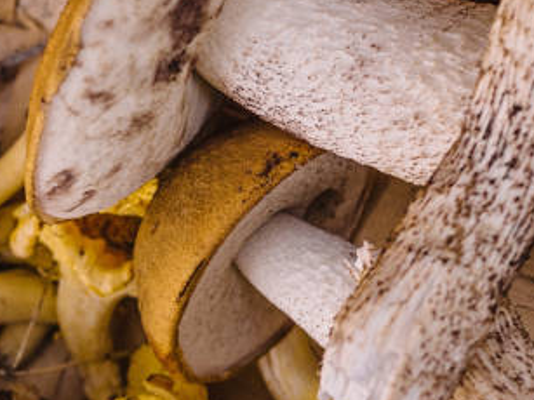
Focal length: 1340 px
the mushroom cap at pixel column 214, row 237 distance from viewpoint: 28.4 cm
